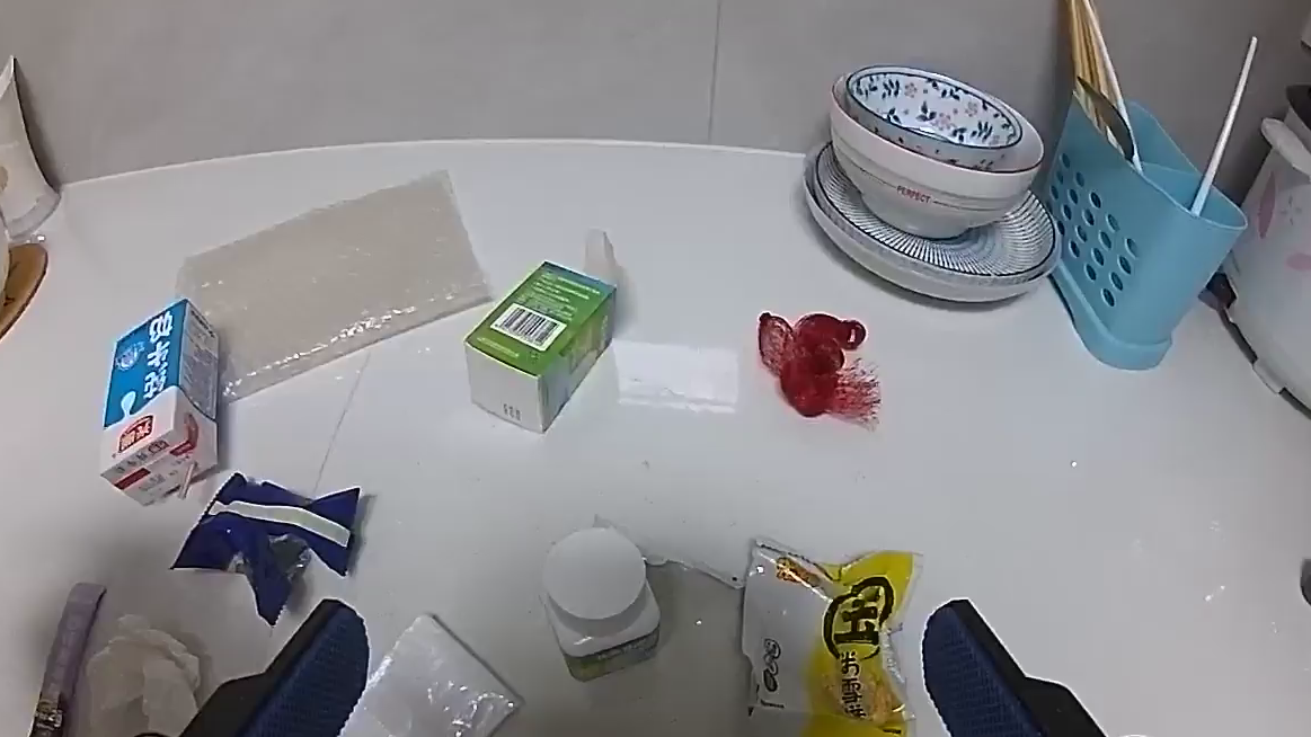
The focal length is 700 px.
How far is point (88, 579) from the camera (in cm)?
29.6
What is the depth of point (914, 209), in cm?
40.6
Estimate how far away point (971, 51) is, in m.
0.44
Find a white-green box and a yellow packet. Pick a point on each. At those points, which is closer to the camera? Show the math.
White-green box: pixel (531, 353), depth ~ 33.4 cm
Yellow packet: pixel (813, 622), depth ~ 30.0 cm
Depths: 30.0 < 33.4
Closer: yellow packet
